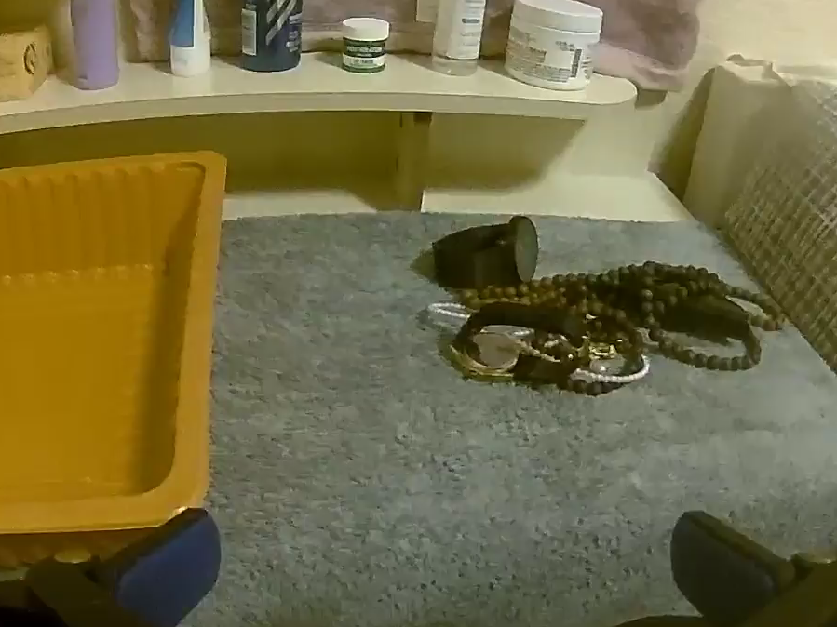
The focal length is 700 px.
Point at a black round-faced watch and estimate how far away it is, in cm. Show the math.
Position in the image: (493, 251)
Edges: (430, 272), (538, 245)
Size in pixels = √((538 − 430)² + (272 − 245)²) = 111 px
Actual size ≈ 7.0 cm
Distance from the camera = focal length × actual size ÷ size in pixels = 700 × 7.0 ÷ 111 = 44.1 cm
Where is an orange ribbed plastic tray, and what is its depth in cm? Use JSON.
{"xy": [186, 353], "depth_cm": 25.6}
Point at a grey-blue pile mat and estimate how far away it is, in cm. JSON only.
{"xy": [428, 465], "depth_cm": 31.3}
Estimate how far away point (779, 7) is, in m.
0.537
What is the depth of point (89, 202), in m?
0.373
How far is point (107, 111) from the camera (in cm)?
38.3
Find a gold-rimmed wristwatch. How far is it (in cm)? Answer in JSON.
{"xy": [489, 349], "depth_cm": 37.5}
